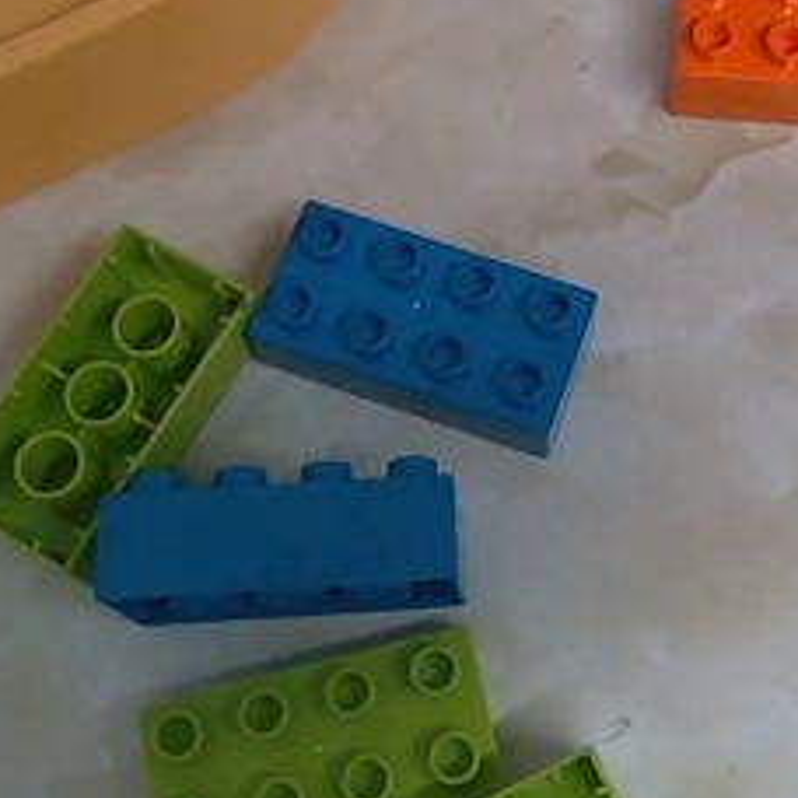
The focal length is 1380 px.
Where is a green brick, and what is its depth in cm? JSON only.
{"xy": [138, 358], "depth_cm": 27.0}
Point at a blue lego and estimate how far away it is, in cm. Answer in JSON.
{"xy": [467, 341], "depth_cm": 27.3}
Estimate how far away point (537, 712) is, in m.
0.265
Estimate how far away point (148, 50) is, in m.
0.262
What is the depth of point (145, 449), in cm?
26.0
